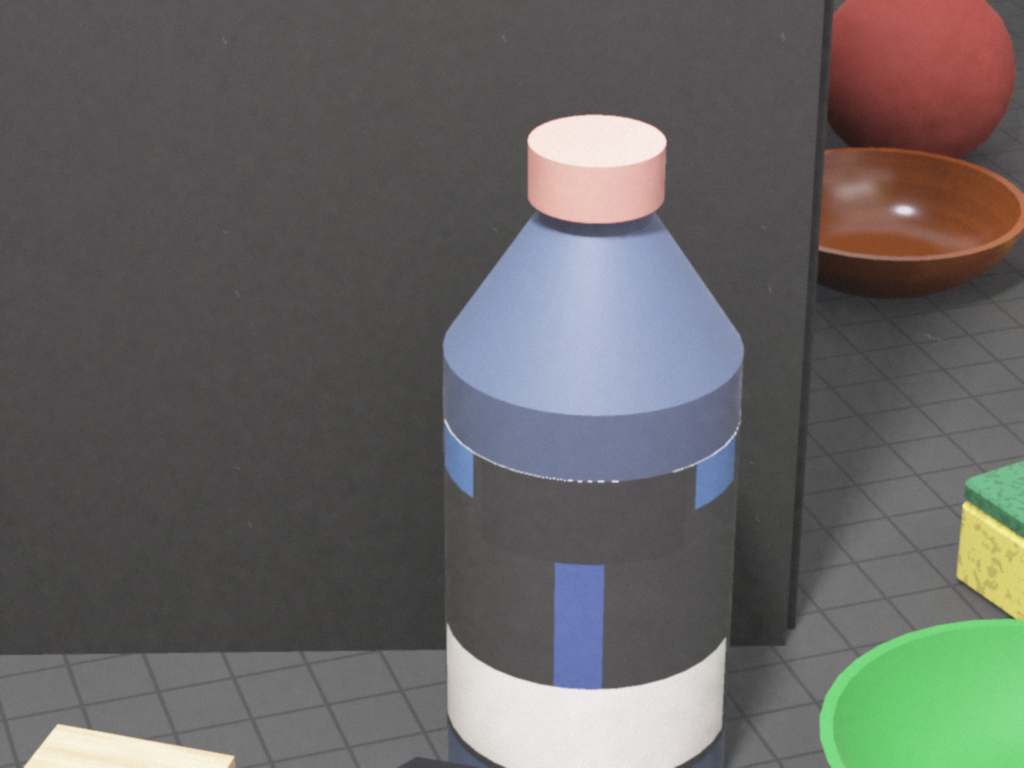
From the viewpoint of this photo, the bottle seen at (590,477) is 56.4 centimetres away.
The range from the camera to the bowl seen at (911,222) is 91.6 centimetres.
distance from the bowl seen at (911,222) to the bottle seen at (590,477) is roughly 38.1 centimetres
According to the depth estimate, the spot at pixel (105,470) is 65.5 centimetres from the camera.
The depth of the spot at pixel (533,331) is 56.2 centimetres.
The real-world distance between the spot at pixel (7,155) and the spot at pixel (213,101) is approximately 5.1 centimetres.
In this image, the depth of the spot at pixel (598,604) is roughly 57.9 centimetres.
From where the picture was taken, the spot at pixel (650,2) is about 60.2 centimetres away.
